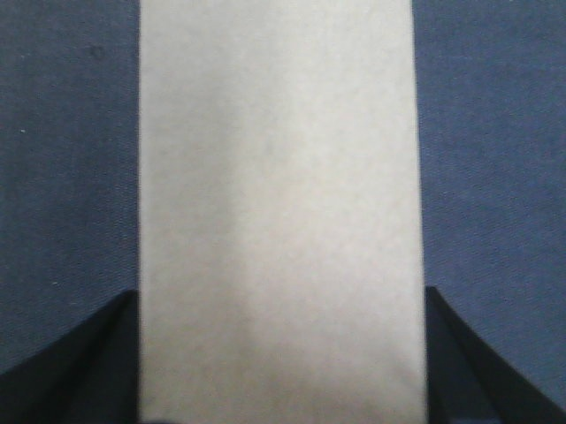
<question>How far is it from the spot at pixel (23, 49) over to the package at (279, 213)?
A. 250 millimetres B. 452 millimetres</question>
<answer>A. 250 millimetres</answer>
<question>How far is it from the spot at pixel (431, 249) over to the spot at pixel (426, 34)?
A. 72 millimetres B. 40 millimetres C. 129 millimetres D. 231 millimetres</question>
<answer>C. 129 millimetres</answer>
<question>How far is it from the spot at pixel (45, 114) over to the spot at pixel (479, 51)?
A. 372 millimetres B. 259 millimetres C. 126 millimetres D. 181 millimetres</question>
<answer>B. 259 millimetres</answer>
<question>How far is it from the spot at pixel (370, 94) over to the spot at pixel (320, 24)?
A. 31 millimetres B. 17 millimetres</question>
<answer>B. 17 millimetres</answer>
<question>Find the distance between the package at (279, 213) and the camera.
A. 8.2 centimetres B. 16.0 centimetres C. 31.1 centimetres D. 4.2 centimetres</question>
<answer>A. 8.2 centimetres</answer>
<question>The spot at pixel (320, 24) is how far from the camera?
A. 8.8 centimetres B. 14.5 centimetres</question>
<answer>A. 8.8 centimetres</answer>
